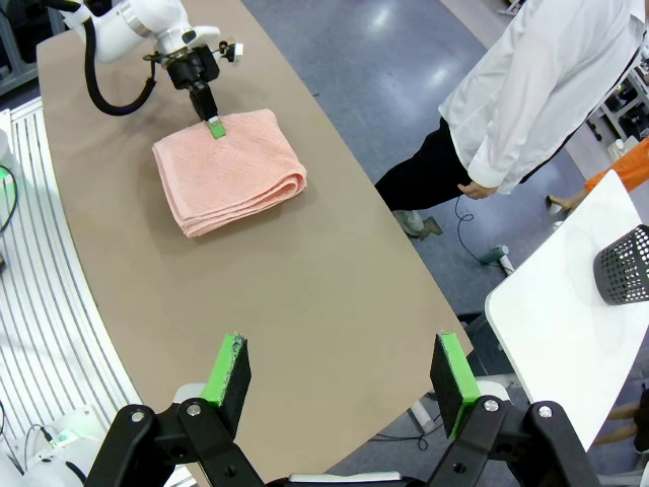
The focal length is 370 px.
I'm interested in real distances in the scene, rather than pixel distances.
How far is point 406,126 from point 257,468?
6.580 ft

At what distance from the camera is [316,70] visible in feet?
6.705

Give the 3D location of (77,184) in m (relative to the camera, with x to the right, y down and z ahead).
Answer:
(-0.478, -0.125, 0.588)

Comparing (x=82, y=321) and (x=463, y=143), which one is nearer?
(x=82, y=321)

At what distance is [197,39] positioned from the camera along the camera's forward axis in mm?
557

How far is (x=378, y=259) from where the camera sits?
0.722 metres

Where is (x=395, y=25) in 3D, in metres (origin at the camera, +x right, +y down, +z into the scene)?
(0.547, -1.746, 2.477)

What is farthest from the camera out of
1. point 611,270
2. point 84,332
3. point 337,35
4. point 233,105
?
point 337,35

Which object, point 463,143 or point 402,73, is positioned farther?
point 402,73

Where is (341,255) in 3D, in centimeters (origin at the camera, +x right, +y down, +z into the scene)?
(2.9, 1.1, 70.1)

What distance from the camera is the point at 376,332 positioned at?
67.0 centimetres

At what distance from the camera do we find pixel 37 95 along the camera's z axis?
1397 millimetres

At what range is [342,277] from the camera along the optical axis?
686 millimetres

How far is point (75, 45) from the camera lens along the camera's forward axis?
679 millimetres

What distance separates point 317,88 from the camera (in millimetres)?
1995

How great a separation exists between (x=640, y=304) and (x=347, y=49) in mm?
2207

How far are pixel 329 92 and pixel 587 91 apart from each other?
1549 mm

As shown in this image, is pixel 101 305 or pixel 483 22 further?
pixel 483 22

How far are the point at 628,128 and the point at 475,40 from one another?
2.538 m

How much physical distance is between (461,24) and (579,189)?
1854 millimetres

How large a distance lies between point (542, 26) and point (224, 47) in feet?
2.261

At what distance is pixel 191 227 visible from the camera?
23.04 inches

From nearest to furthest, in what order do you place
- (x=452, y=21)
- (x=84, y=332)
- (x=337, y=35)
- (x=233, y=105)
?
1. (x=84, y=332)
2. (x=233, y=105)
3. (x=337, y=35)
4. (x=452, y=21)
